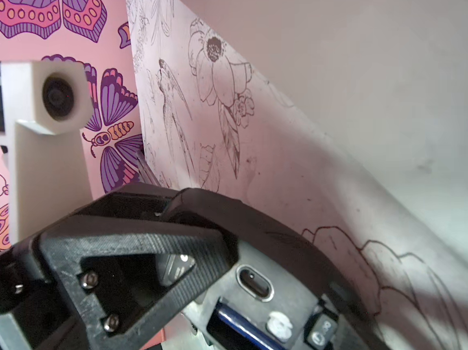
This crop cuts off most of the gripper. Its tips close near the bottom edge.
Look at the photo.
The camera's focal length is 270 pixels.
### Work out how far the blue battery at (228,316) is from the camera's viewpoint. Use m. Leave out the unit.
0.11

